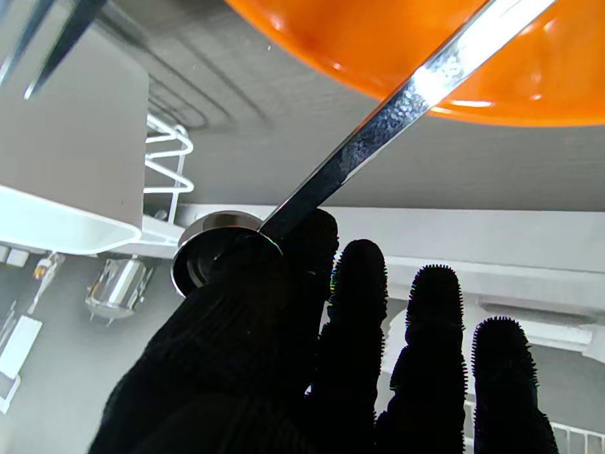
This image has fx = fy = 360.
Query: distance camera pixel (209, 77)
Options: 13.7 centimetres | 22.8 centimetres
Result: 22.8 centimetres
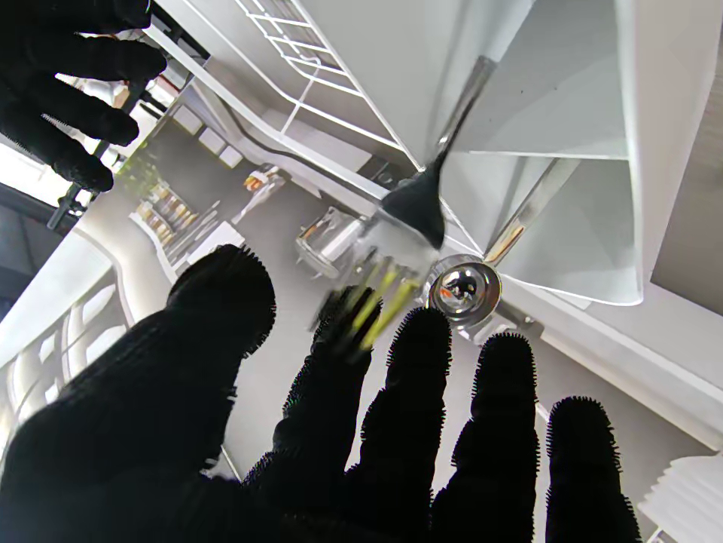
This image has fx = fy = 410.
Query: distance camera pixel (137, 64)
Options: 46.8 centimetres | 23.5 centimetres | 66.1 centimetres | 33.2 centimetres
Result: 23.5 centimetres
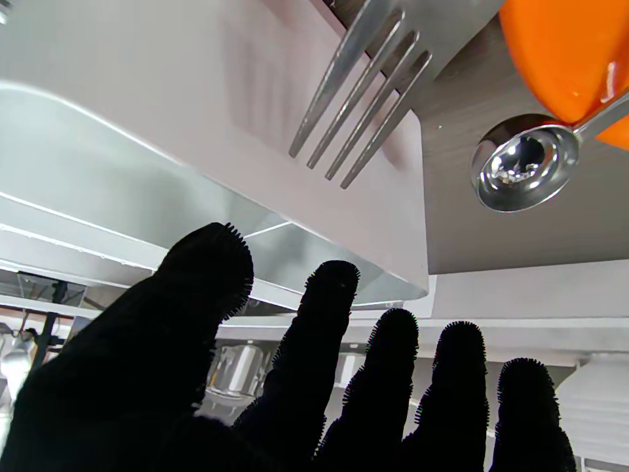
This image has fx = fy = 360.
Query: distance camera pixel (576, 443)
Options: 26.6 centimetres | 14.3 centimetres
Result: 26.6 centimetres
